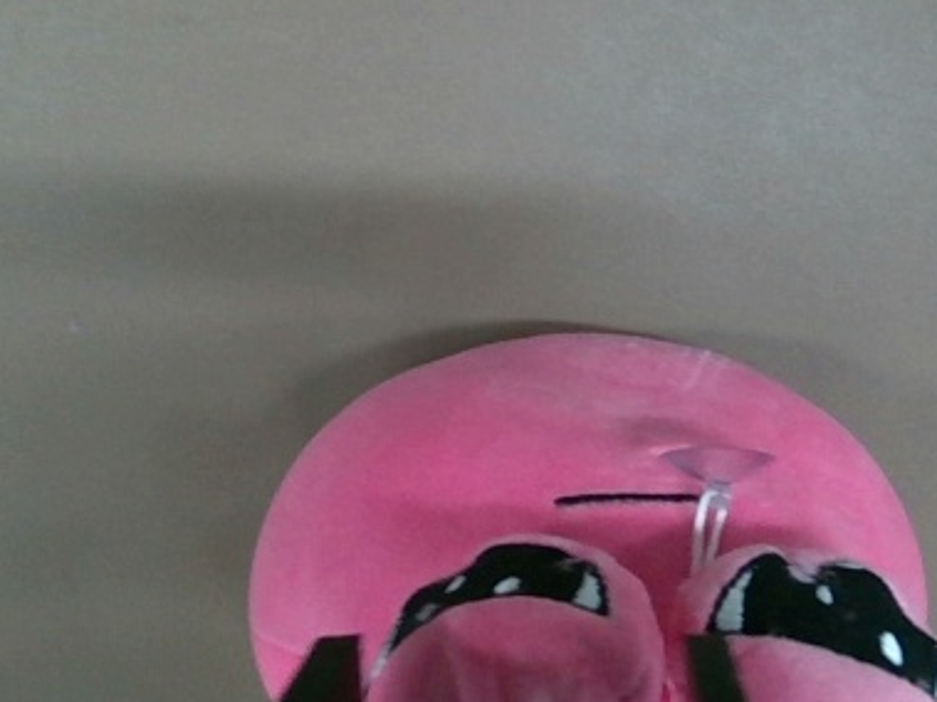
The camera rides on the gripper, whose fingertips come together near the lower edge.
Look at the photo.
How far does the arm still need to advance before the fingertips are even with the pink toy near (532, 512)? In millimeters, please. Digits only.
83
